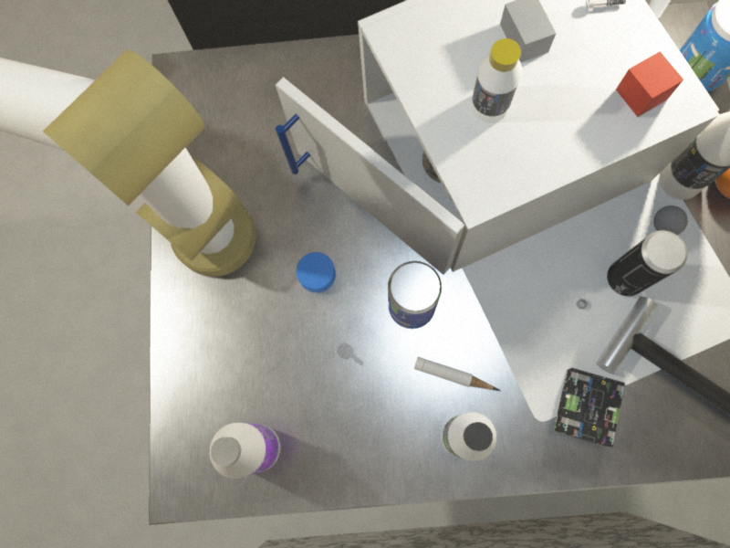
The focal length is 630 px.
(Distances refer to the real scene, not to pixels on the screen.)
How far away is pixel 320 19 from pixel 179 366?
2.422ft

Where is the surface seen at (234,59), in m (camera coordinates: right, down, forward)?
(-0.205, -0.335, 0.984)

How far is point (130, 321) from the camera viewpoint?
173.1 cm

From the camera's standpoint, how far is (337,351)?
2.820 feet

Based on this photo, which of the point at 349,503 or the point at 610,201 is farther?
the point at 610,201

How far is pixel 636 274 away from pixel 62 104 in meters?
0.658

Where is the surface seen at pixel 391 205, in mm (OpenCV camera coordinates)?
(33, -87, 799)

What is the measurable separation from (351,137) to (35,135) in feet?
1.079

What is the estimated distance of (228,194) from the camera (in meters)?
0.770

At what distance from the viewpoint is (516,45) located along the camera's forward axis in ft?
2.076

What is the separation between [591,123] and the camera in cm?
72.3

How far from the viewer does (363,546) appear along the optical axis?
136.5 cm

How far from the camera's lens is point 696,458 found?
809mm

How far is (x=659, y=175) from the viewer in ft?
2.972

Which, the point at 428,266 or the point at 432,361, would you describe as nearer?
the point at 428,266

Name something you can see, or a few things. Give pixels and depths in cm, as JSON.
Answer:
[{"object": "marker", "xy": [451, 374], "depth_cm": 83.0}, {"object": "ball", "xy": [671, 219], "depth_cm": 84.7}, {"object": "block", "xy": [527, 27], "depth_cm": 71.6}]

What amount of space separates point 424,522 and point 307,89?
3.656 ft
